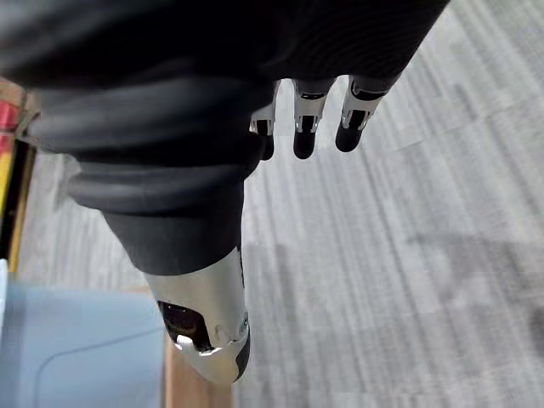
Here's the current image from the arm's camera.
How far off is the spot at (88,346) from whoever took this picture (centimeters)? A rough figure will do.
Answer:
Approximately 46 centimeters
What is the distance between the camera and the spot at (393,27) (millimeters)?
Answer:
Approximately 54 millimeters
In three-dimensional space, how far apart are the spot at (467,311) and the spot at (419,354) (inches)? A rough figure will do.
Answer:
Approximately 5 inches
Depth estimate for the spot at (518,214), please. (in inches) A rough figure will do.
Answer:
Approximately 17 inches
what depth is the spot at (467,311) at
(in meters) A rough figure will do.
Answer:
Approximately 0.44 meters
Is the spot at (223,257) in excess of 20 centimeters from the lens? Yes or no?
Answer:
No
